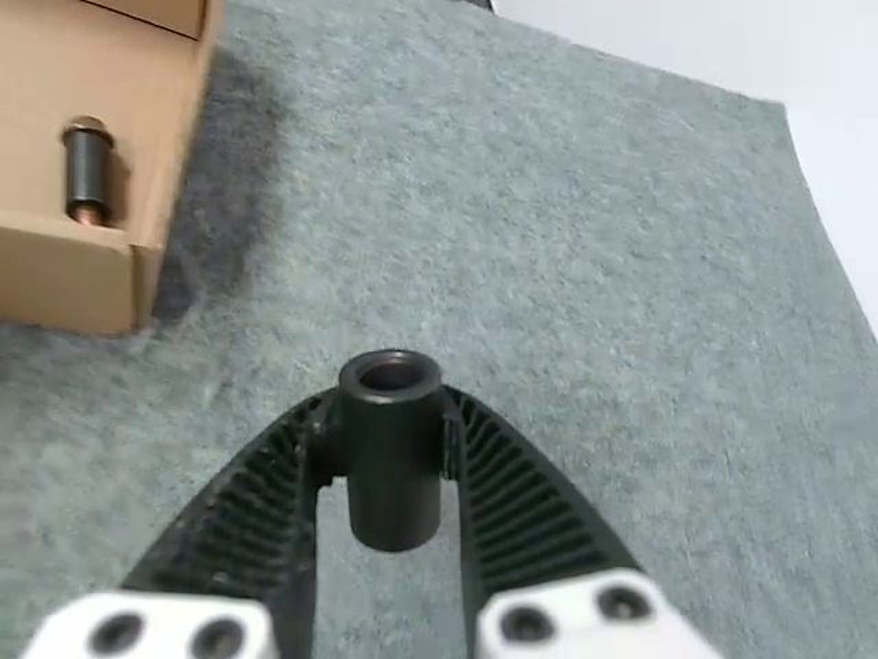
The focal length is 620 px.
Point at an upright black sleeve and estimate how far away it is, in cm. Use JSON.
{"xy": [391, 455], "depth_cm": 12.0}
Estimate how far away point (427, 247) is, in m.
0.323
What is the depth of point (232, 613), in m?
0.075
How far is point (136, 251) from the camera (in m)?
0.200
